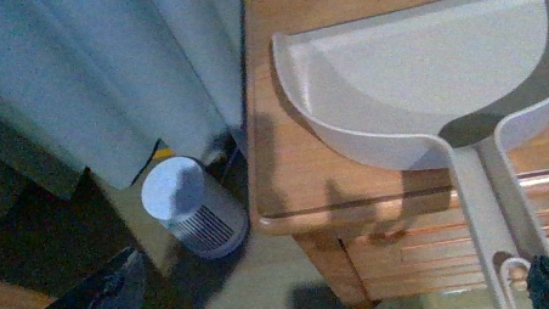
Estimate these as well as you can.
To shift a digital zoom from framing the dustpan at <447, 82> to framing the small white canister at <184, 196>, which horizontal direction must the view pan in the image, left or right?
left
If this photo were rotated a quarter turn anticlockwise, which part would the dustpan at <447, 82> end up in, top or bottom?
top
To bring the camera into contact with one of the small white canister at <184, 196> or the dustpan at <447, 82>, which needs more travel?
the small white canister
